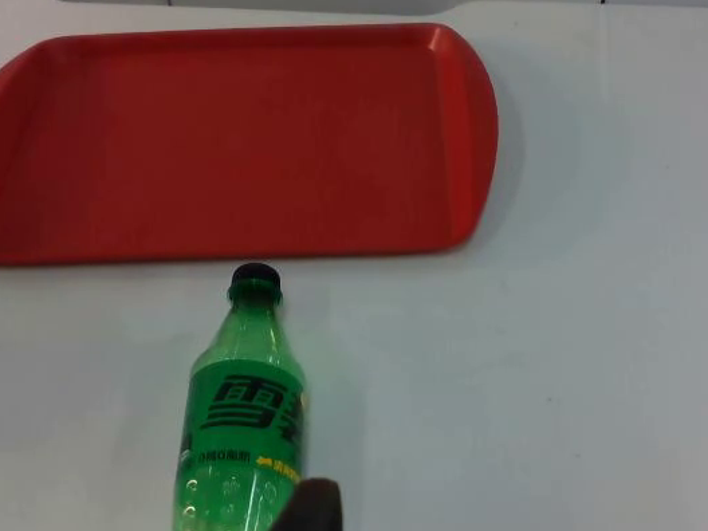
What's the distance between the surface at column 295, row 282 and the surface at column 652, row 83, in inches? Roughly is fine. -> 13 inches.
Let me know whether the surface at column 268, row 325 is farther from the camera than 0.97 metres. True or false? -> False.
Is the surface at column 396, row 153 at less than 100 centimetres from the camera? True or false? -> True.
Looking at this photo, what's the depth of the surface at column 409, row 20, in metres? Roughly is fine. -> 0.75 metres.
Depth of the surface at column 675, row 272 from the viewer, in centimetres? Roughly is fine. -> 51 centimetres.
